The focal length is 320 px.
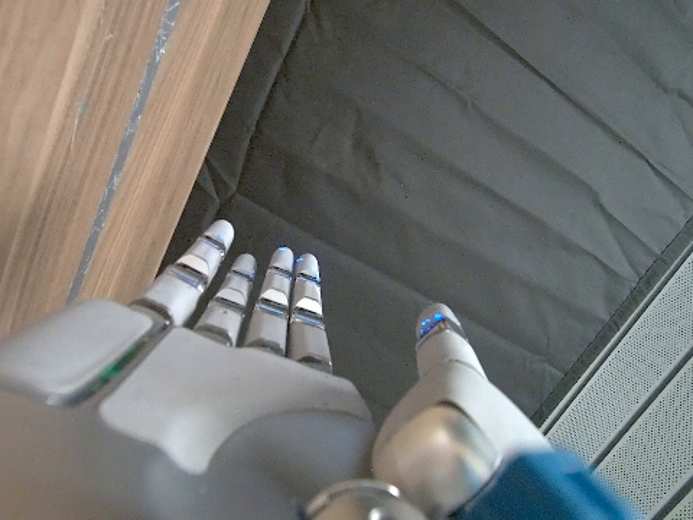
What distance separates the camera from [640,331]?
1.334 metres

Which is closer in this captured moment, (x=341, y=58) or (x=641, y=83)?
(x=341, y=58)

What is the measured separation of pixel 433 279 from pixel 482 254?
0.095 meters

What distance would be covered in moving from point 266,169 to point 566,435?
5.002 ft

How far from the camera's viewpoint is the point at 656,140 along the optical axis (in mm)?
611

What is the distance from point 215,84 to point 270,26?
0.144 meters

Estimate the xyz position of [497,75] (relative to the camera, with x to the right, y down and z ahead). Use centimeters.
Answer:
(23.2, -26.5, 54.2)

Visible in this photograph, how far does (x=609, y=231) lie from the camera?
639 mm

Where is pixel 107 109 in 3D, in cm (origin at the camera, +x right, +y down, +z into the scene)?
(-16.6, -9.6, 21.1)

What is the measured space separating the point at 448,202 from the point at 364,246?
0.157m

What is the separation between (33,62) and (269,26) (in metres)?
0.401

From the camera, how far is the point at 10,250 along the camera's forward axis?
0.178m

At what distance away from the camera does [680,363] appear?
1.190 metres

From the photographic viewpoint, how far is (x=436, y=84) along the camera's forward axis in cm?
53.0

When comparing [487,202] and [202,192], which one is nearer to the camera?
[202,192]

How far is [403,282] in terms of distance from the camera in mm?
598

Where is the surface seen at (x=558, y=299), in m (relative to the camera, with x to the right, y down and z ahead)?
(0.397, 0.071, 0.657)

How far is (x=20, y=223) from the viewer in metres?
0.177

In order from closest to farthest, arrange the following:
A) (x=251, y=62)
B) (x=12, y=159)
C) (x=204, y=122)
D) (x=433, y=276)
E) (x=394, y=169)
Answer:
1. (x=12, y=159)
2. (x=204, y=122)
3. (x=251, y=62)
4. (x=394, y=169)
5. (x=433, y=276)

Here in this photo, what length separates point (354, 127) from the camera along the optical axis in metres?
0.524

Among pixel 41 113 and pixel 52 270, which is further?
pixel 52 270

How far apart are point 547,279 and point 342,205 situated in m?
0.408

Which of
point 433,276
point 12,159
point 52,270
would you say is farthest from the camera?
point 433,276
